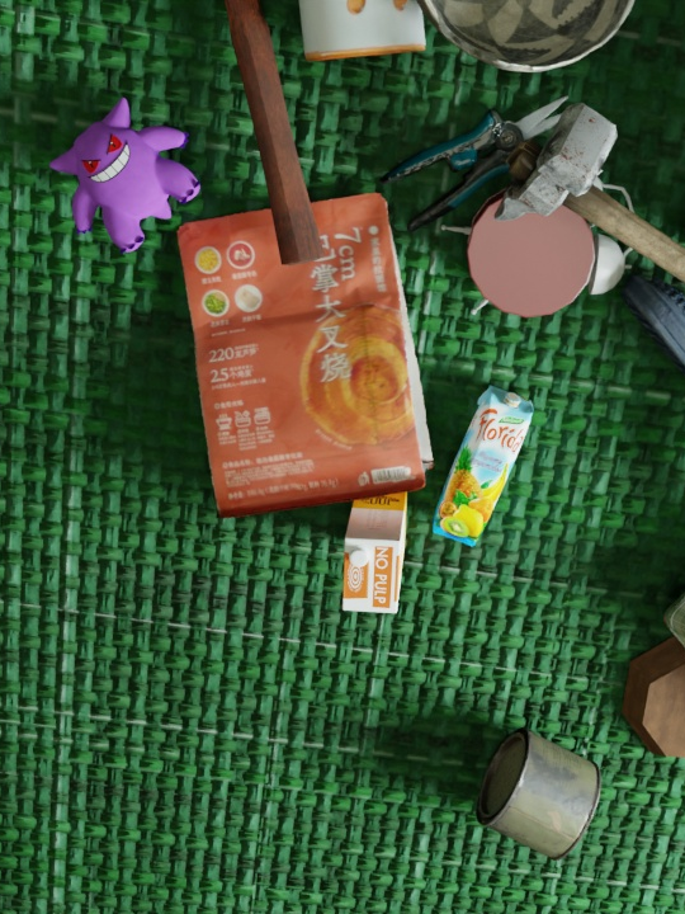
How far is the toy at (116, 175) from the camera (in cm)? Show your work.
Endpoints: (76, 229), (185, 132)
True size ≈ 10.4 cm
Apparent size = √((185 − 76)² + (229 − 132)²) = 146 px
Focal length ≈ 1160 px
Depth = focal length × true size ÷ apparent size = 1160 × 10.4 ÷ 146 = 82.6 cm
